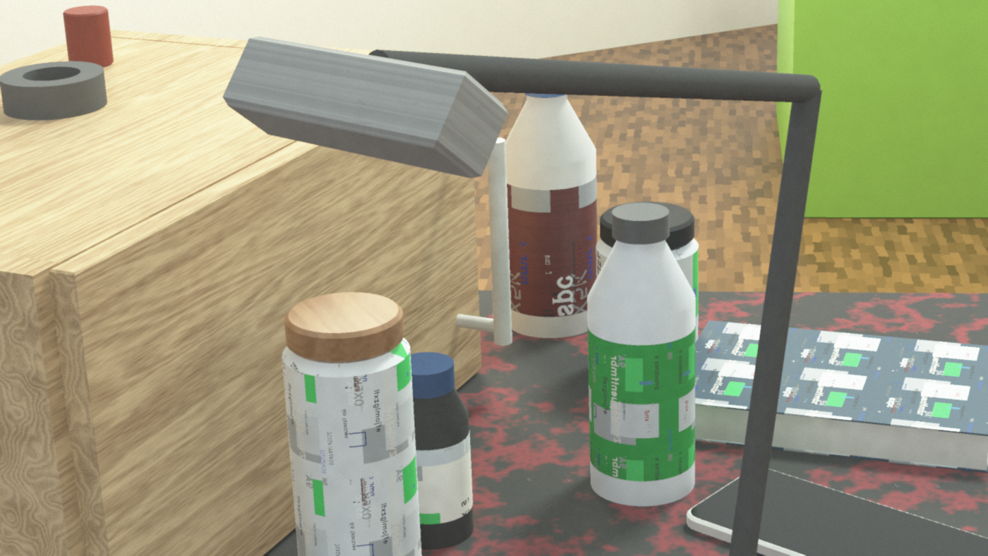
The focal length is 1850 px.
1. closer one? the jar at (351, 427) / the cylinder at (88, 34)
the jar
2. distance from camera to the surface at (747, 516) (m)? Roughly is fine.
0.81 metres
3. What's the distance from my viewpoint to the bottle at (550, 218) (m)? Roughly is fine.
1.19 metres
4. What distance separates the surface at (80, 317) from the camera (m)? Roughly is fine.
0.79 metres
5. Which object, the surface at (687, 410) or the surface at (73, 554), has more distance to the camera?
the surface at (687, 410)
6. From the camera's point of view, how much farther is the surface at (325, 496) than the surface at (582, 86) (m)? Roughly is fine.
0.22 metres
